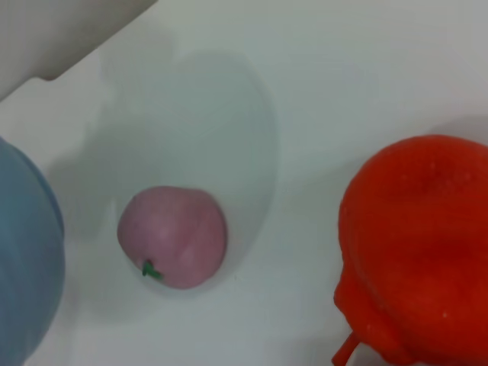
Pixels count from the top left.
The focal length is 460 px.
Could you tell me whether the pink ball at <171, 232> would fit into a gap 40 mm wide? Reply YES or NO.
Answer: NO
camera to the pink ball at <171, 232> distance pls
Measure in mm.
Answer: 251 mm
